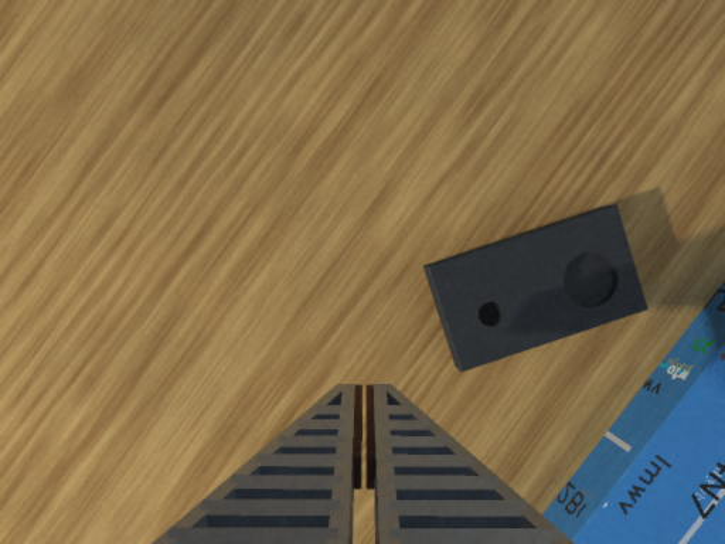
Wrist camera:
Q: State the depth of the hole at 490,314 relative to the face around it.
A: 0.3 inches.
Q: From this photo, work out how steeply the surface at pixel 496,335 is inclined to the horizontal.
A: 0°.
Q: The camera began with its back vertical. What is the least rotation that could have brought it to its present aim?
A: 87°.
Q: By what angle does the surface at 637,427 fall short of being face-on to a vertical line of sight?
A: 90°.
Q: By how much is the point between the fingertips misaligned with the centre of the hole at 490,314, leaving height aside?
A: 1.8 inches.
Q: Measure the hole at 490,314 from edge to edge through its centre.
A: 0.3 inches.
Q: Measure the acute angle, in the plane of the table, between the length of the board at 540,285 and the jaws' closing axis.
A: 18°.
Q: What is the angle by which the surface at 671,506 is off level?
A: 0°.
